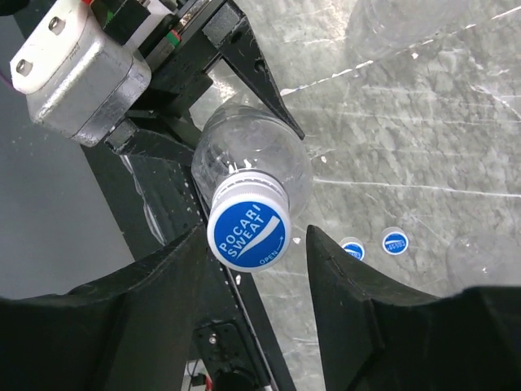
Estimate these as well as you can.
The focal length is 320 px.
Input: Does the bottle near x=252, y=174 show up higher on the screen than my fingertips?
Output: Yes.
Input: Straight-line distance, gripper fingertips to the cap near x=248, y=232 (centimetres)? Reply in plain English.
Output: Roughly 4.2 cm.
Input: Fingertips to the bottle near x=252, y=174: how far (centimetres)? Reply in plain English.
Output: About 3.7 cm from the bottle near x=252, y=174.
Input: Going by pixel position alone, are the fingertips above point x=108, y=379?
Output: Yes.
